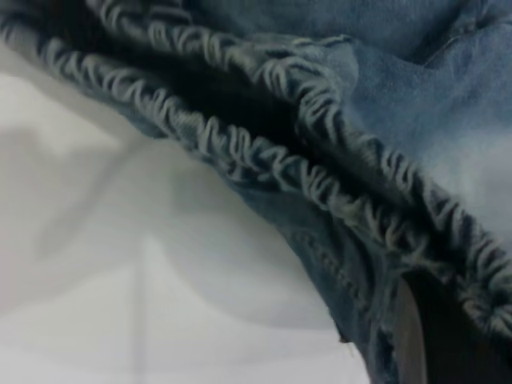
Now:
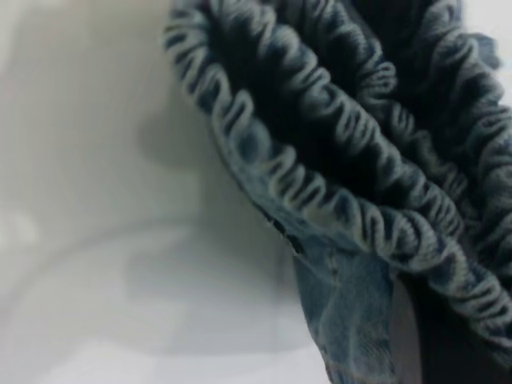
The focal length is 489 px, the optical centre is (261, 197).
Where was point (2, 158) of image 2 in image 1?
out of view
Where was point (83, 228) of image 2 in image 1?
out of view
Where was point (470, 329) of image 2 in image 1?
on the gripper
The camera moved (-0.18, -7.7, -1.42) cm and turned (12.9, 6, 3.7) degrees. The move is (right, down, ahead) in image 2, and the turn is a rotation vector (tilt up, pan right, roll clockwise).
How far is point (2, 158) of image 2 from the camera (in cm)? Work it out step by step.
Same point in image 1: out of view, so can't triangulate
Depth: about 18.4 cm
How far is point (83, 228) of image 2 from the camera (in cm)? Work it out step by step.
Same point in image 1: out of view, so can't triangulate
Depth: about 20.2 cm
